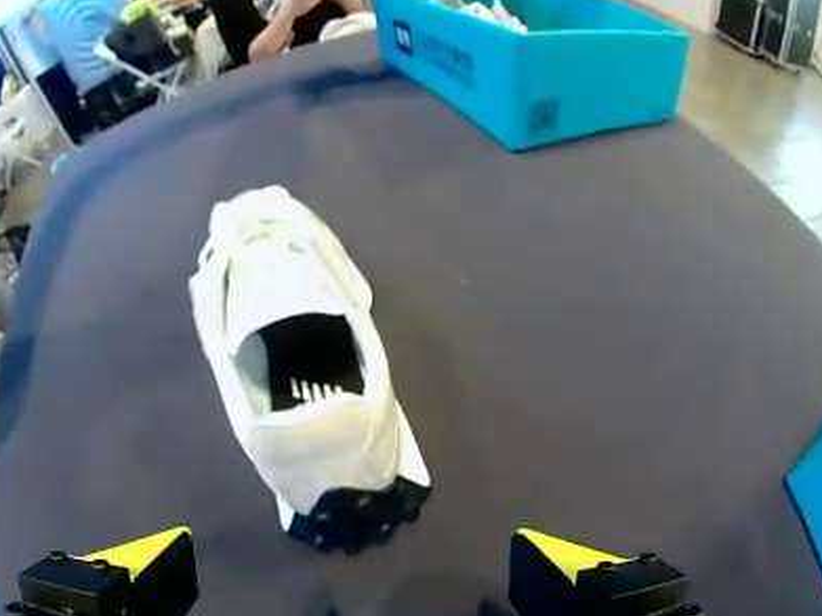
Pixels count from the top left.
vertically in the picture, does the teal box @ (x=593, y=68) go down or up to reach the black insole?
Down

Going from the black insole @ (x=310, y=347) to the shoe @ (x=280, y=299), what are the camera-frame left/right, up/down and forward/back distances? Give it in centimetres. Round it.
Left 1 cm / up 2 cm / back 6 cm

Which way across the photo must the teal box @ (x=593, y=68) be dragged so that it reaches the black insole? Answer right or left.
Left

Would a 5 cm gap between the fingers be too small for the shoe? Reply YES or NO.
YES

